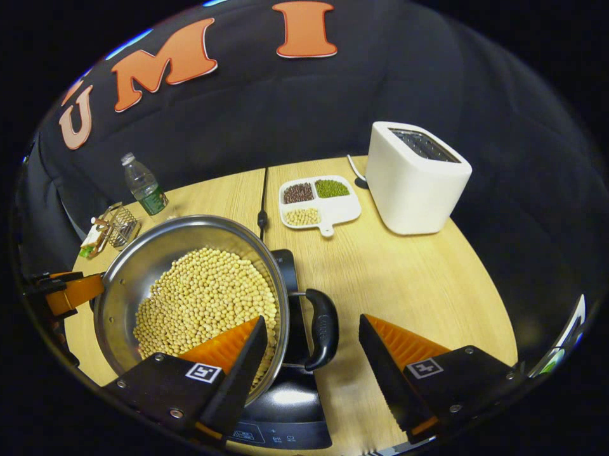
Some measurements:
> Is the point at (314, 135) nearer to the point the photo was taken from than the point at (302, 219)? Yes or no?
No
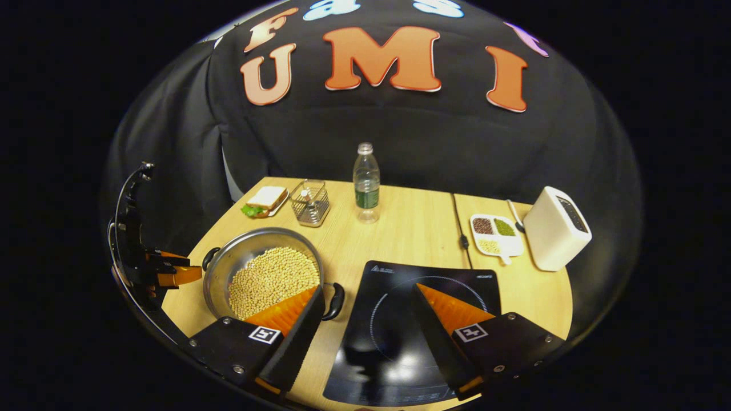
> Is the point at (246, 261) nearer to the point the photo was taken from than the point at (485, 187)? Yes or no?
Yes
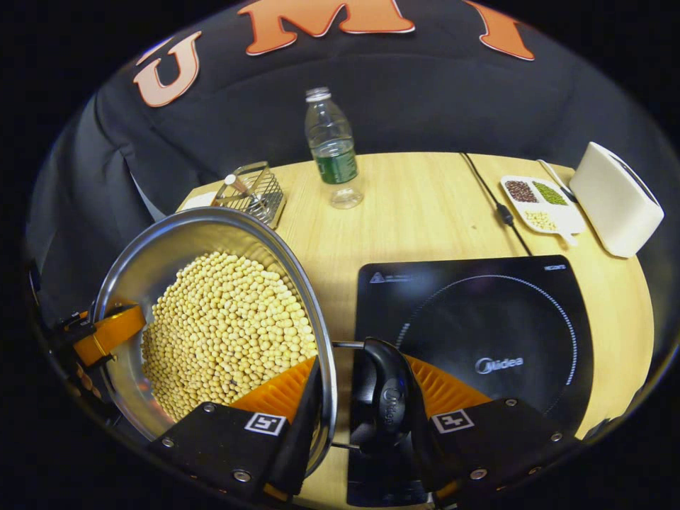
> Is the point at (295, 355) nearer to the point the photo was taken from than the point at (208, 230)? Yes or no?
Yes
